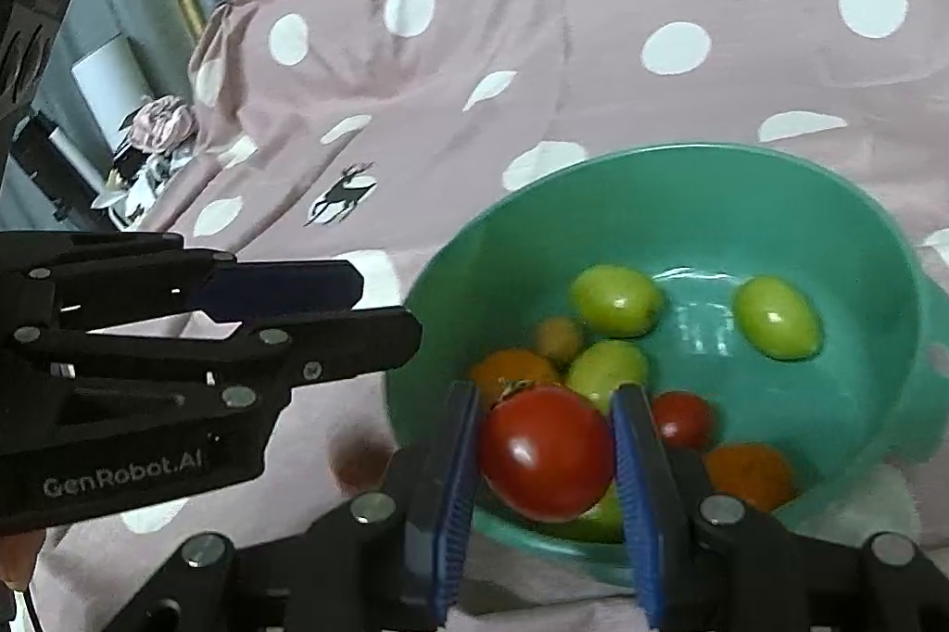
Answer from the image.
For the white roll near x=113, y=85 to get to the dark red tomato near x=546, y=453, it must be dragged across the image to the right.
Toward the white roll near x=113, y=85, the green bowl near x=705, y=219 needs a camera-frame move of 109.1 centimeters left, 37.9 centimeters up and 69.5 centimeters forward.
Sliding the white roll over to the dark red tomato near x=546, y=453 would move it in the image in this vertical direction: down.
